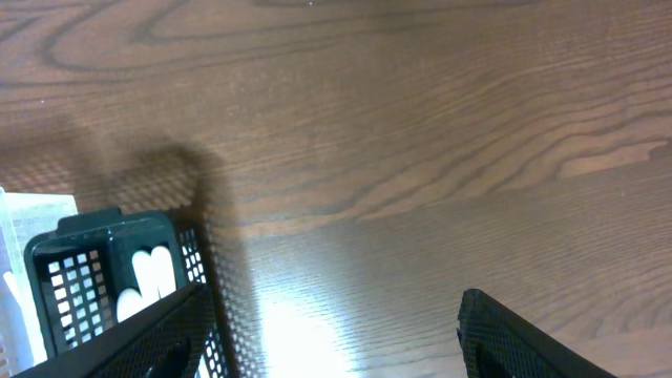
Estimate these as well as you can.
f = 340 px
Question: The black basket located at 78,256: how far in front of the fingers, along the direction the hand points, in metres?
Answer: 0.197 metres

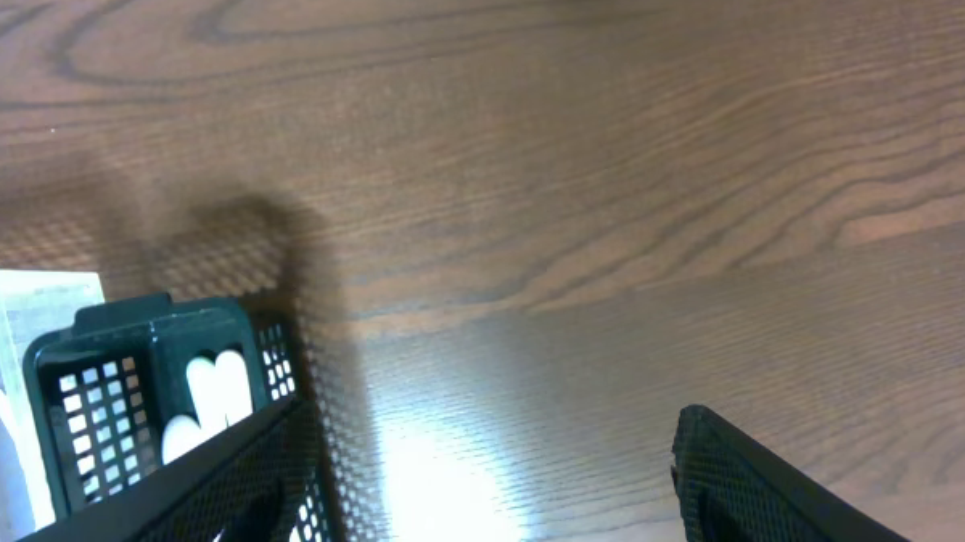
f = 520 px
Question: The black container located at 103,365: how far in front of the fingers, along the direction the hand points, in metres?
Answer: 0.196 metres

